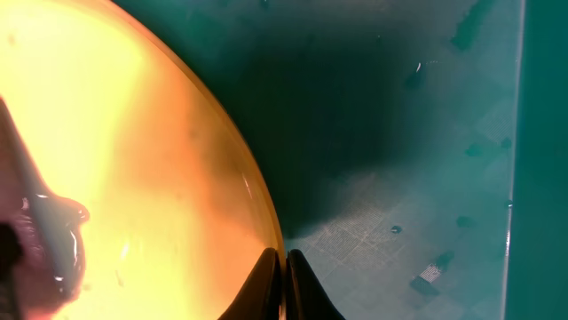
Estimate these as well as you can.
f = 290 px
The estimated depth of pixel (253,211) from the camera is 10 cm.
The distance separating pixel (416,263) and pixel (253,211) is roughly 6 cm.
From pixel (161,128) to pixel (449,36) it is 9 cm.
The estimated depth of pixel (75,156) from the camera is 10 cm.
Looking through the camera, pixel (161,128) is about 10 cm away.
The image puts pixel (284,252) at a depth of 11 cm.
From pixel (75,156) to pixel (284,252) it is 8 cm.
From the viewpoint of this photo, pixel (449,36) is 8 cm away.
